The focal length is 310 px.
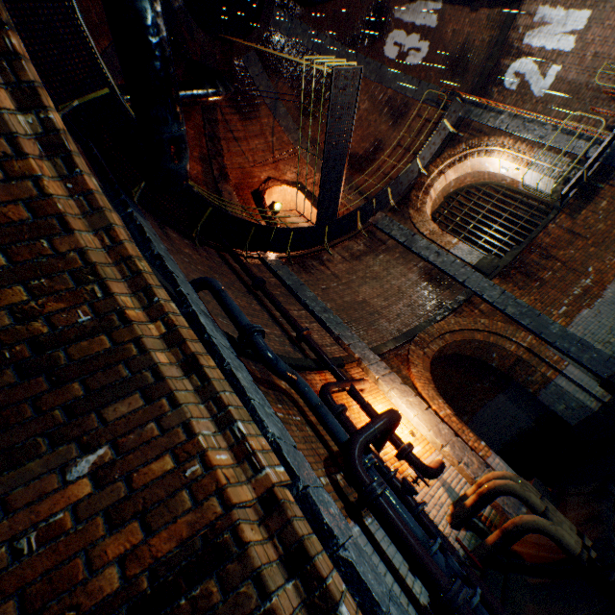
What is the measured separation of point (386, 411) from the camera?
3936 mm

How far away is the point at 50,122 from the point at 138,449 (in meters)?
1.64

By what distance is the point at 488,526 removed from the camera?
210 inches

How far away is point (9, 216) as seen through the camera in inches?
52.2

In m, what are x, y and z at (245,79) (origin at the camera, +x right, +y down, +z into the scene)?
(-2.69, -9.92, 13.36)

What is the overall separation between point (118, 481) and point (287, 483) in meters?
0.96

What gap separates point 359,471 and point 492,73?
14.6 m

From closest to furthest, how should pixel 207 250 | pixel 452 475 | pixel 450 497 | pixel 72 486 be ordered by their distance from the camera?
pixel 72 486 < pixel 450 497 < pixel 452 475 < pixel 207 250

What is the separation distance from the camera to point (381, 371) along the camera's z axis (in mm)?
7590

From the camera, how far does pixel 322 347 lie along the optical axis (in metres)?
7.65

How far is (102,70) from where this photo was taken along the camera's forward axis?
5.54 metres

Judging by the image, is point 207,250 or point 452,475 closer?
point 452,475

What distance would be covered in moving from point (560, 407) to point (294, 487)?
9.87 m

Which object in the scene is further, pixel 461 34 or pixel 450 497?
pixel 461 34

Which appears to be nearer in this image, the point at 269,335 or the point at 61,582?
the point at 61,582

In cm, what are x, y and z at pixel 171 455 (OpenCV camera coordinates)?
(-62, 68, 140)

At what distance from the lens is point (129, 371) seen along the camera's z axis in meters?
1.50

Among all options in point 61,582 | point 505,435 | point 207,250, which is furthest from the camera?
point 505,435

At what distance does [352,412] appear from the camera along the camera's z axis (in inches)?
235

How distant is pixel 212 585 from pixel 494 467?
720cm

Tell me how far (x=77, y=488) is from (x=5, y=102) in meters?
1.64

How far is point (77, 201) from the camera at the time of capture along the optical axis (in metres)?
1.66

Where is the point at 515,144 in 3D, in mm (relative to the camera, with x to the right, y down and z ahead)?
(7474, -5851, 11047)
